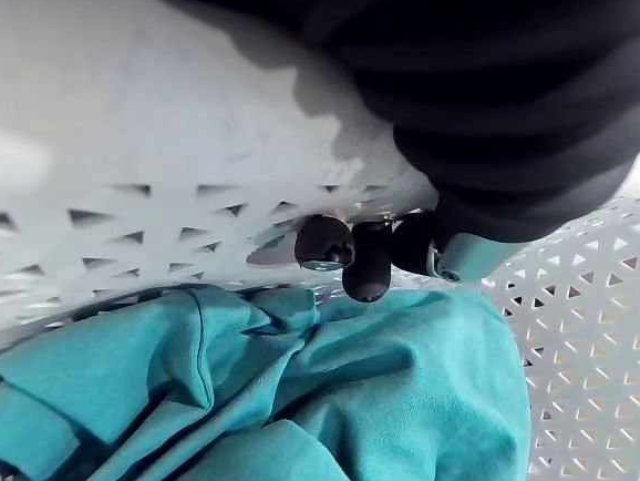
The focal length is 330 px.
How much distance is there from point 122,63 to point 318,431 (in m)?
0.10

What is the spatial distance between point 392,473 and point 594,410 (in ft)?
0.38

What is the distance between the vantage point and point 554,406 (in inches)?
6.23

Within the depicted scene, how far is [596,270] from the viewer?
0.14 m

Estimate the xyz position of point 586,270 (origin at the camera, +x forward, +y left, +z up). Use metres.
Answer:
(0.147, -0.121, -0.014)

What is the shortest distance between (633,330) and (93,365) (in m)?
0.20

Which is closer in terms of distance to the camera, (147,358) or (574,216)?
(574,216)

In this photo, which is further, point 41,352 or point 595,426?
point 595,426

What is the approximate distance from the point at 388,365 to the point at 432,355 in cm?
1.6

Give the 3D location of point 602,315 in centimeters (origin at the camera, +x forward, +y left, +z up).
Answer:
(14.3, -12.6, -3.3)

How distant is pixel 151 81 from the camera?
0.149 feet

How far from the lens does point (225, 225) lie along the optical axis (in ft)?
0.26

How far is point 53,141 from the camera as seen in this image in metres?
0.05

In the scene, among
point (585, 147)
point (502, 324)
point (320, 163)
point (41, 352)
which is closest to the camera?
point (585, 147)

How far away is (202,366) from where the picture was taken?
9.5cm

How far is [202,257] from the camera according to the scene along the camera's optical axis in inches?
3.43

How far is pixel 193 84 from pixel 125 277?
58mm

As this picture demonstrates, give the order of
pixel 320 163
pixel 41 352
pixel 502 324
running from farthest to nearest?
pixel 502 324 → pixel 41 352 → pixel 320 163

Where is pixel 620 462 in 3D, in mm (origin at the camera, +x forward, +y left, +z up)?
(141, -137, -101)

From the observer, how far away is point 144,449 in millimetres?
91

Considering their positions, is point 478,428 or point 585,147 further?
point 478,428

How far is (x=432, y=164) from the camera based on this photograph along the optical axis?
63 mm

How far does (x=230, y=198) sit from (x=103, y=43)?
0.108 feet
